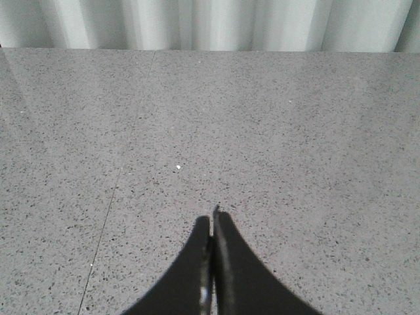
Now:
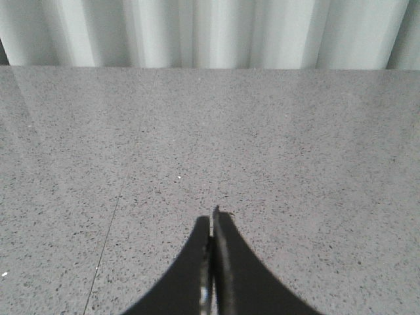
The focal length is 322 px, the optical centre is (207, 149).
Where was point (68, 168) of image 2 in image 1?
[62, 158]
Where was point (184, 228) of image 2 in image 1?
[183, 221]
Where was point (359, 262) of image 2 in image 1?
[367, 259]
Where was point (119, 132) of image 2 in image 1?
[115, 118]
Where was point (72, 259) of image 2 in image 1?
[66, 255]
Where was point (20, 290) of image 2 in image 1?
[11, 288]
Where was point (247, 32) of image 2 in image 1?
[250, 11]
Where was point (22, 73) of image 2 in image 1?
[14, 56]
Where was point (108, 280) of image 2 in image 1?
[104, 278]
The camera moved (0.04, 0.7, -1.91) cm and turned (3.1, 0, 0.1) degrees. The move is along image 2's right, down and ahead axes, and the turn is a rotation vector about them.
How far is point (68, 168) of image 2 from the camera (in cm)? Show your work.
Match in image 1: (62, 158)
Lens distortion: small
Without the rotation = (62, 158) rotated by (-3.1, 0, -0.1) degrees = (62, 176)
Parallax in y = 176 - 168 = 8 px, too small to triangulate
Estimated depth ≈ 39.2 cm
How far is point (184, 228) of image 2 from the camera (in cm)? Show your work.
Match in image 1: (183, 221)
Lens distortion: small
Without the rotation = (183, 221) rotated by (-3.1, 0, -0.1) degrees = (183, 240)
Parallax in y = 240 - 228 = 12 px
Pixels from centre = 240 - 149 = 91 px
Depth = (focal length * move down - pixels from centre * move ahead) / parallax = (322 * 0.7 - 91 * (-1.91)) / 12 = (225.4 - (-173.81)) / 12 = 399.21 / 12 = 33.3 cm
